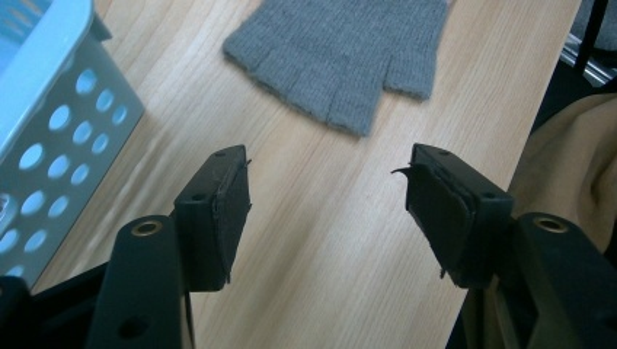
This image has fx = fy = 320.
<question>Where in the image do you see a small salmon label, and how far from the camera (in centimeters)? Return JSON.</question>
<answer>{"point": null, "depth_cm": null}</answer>
<question>What's the distance between pixel x=56, y=133 and pixel x=3, y=138, in centimeters? Return JSON.</question>
<answer>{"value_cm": 3.2}</answer>
<question>At which pixel can you see a grey glove, and how far away, in centimeters? Return JSON.</question>
<answer>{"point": [342, 55], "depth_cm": 18.6}</answer>
